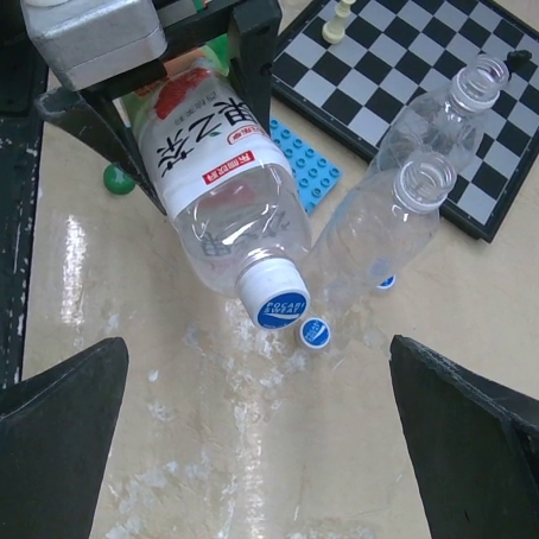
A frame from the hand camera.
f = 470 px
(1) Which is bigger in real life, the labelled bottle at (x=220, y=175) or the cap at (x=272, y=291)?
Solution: the labelled bottle
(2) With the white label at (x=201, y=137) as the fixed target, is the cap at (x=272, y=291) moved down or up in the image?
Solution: up
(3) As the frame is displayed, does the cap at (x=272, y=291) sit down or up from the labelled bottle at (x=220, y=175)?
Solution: down
